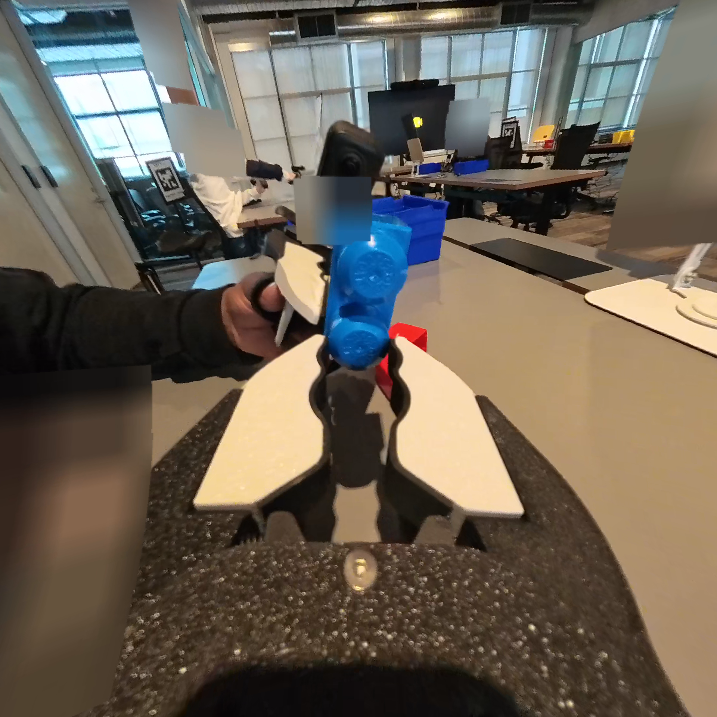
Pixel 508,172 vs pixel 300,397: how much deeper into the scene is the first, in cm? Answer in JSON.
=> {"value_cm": 269.4}
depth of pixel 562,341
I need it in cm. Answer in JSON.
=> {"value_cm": 32.7}
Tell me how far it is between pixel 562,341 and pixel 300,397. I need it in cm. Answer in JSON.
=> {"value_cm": 33.9}
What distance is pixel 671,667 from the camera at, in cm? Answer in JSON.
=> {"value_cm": 12.6}
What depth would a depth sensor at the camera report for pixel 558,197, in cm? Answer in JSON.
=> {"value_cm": 249.3}
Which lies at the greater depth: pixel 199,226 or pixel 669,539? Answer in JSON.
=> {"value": "pixel 199,226"}
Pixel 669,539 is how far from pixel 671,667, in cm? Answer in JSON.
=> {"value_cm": 6.2}
